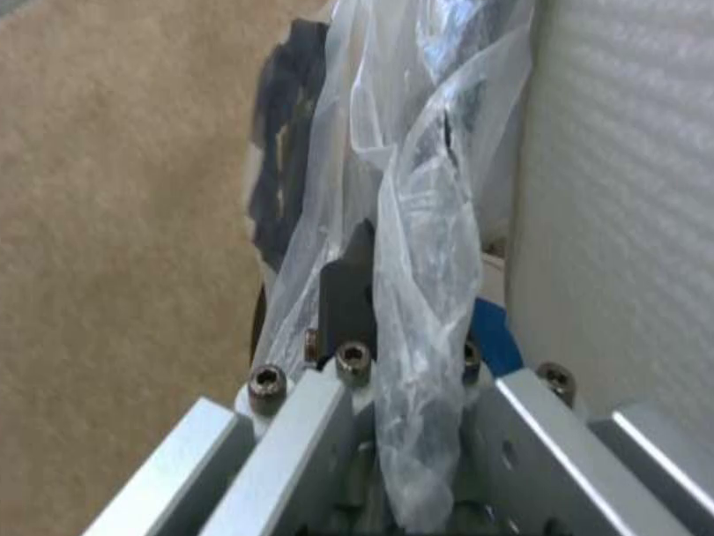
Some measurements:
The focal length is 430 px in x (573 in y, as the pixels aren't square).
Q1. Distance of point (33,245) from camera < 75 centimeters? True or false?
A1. True

